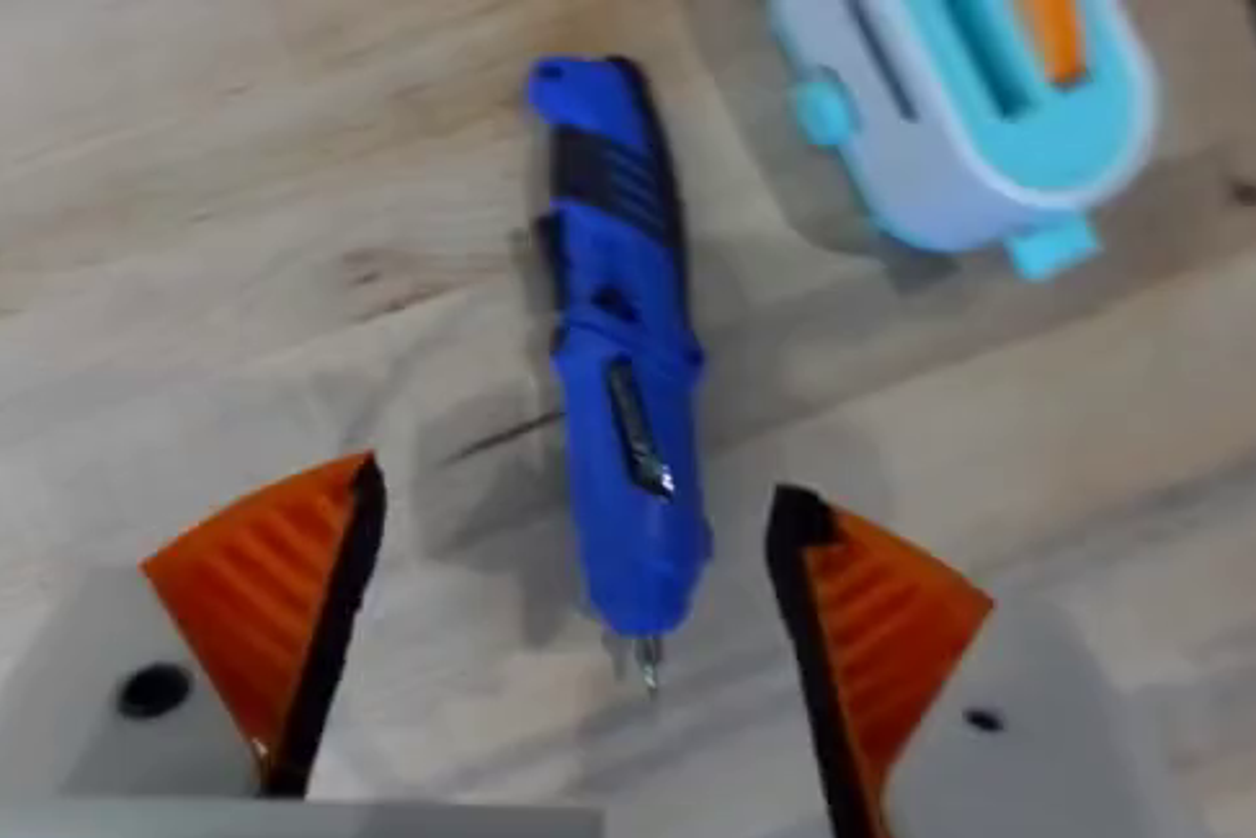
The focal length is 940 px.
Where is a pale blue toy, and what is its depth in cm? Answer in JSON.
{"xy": [973, 117], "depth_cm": 27.5}
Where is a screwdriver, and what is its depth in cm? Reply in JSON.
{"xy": [622, 388], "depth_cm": 31.8}
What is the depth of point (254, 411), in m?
0.35
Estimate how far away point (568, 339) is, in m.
0.33
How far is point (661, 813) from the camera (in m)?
0.36
